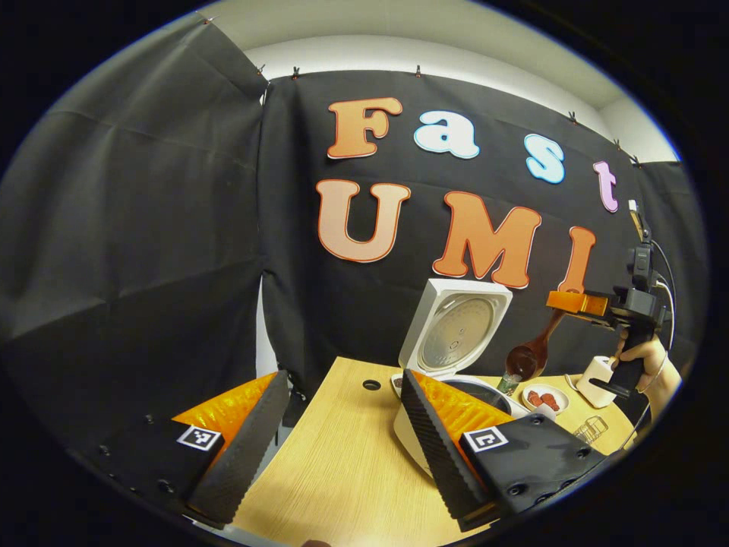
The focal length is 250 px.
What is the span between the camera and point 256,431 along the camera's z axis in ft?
0.259

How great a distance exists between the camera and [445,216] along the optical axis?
0.756 meters

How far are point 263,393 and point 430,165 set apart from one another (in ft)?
2.796

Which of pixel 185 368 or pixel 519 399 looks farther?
pixel 519 399

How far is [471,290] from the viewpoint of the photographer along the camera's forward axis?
41.2 centimetres

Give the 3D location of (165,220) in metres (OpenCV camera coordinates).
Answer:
(-0.464, -0.145, 0.416)

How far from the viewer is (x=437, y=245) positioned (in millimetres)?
778

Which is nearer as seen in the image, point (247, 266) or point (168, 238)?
point (168, 238)

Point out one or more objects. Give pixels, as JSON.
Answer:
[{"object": "wooden table", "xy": [342, 464]}]

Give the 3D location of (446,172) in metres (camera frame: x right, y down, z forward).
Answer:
(0.289, -0.392, 0.733)

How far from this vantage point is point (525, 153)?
665 millimetres

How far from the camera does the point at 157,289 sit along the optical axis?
0.406 metres

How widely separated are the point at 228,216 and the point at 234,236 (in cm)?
8.2

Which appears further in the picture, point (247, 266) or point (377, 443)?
point (247, 266)

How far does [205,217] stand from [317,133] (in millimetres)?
570

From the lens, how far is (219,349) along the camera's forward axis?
669mm

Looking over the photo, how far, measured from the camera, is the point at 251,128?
731 millimetres

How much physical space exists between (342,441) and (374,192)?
0.826 meters
